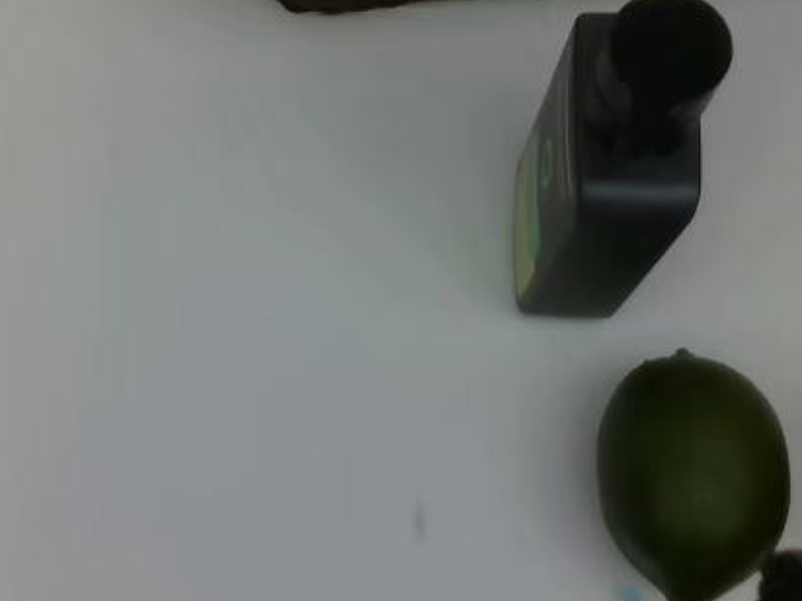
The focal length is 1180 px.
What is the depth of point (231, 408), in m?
0.42
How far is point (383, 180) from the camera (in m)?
0.45
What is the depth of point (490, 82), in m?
0.47
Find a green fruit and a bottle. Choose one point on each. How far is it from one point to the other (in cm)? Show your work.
Green fruit: pixel (695, 479), depth ≈ 36.3 cm
Bottle: pixel (617, 155), depth ≈ 33.2 cm
Offset in the image plane ≈ 10.0 cm
Depth offset = 36.3 - 33.2 = 3.1 cm
Distance = sqrt(offset in the image plane^2 + depth offset^2) = sqrt(10.0^2 + 3.1^2) = 10.5 cm
